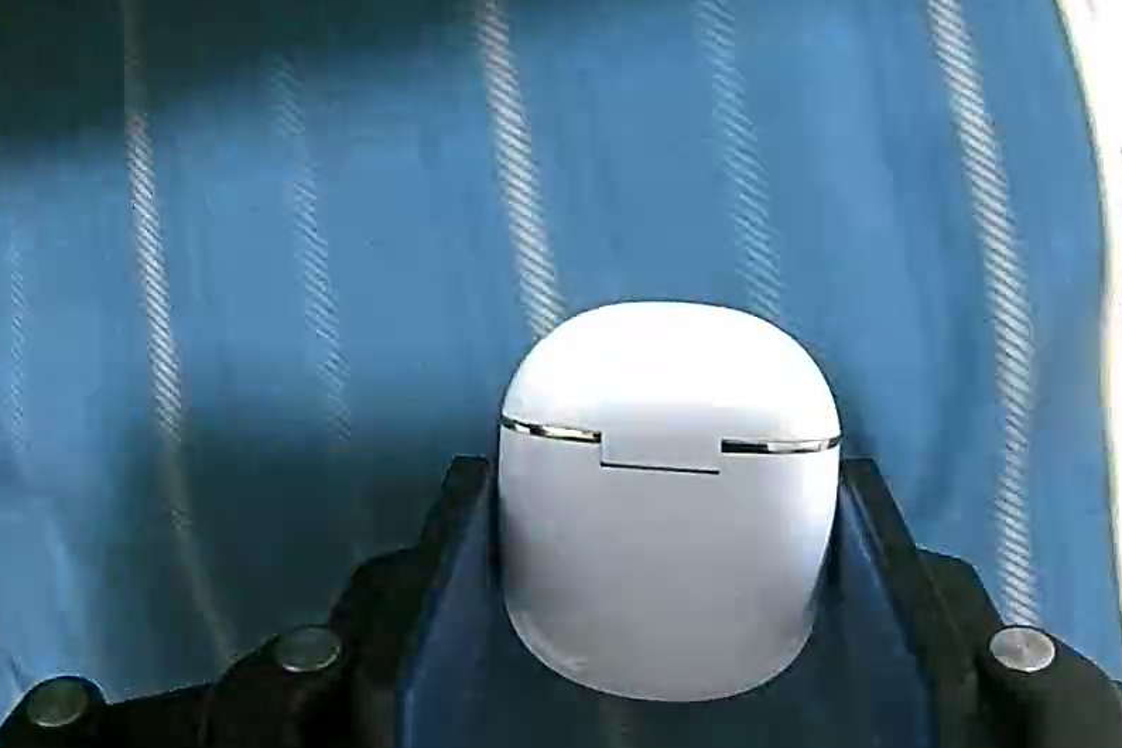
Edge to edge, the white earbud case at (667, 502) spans 1.8 inches.
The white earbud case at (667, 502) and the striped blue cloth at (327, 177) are 3.1 inches apart.
